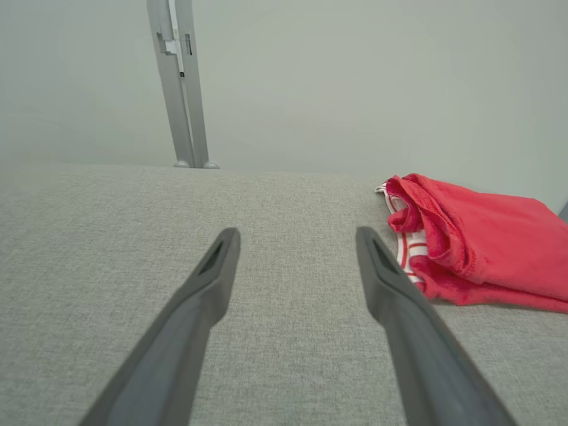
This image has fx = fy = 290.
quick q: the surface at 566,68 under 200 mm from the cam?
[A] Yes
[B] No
[B] No
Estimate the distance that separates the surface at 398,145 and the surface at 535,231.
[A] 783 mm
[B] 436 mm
[B] 436 mm
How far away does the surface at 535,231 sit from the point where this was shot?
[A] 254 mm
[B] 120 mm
[A] 254 mm
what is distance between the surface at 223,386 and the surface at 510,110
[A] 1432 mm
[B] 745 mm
[B] 745 mm
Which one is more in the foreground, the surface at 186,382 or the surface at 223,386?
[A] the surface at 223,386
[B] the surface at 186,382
[B] the surface at 186,382
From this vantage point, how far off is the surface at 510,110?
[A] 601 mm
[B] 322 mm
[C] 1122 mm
[A] 601 mm
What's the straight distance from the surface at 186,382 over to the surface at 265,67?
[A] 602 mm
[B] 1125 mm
[A] 602 mm
